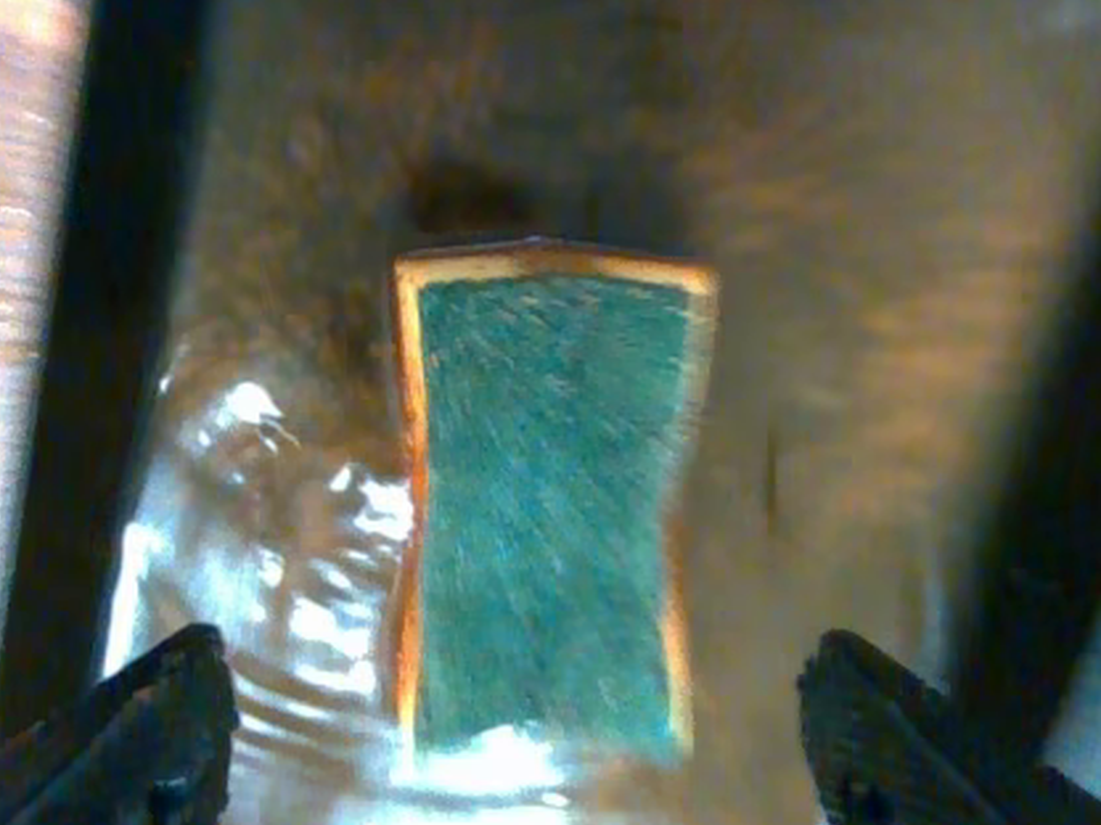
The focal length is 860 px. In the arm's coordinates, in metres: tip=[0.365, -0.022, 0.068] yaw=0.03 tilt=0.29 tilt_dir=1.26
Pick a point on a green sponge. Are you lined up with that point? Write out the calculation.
Green sponge: at (546, 487)
Going straight down, the gripper lands at: (485, 512)
Error right in the picture ≈ 0.010 m
Error up in the picture ≈ 0.004 m
Picture right, in the arm's axes = (cos(yaw), sin(yaw)) = (cos(0.03), sin(0.03)) = (1.000, 0.030)
Picture up, in the arm's axes = (-sin(yaw), cos(yaw)) = (-0.030, 1.000)
Move = error right · picture right + error up · picture up = 0.010 · (1.000, 0.030) + 0.004 · (-0.030, 1.000) = (0.010, 0.004) m
Goal = tip + move = (0.365, -0.022) + (0.010, 0.004) = (0.375, -0.018) m
Distance to move = √(0.010² + 0.004²) = 0.011 m
Lined up (within 0.02 m)? 0.011 < 0.02, so yes
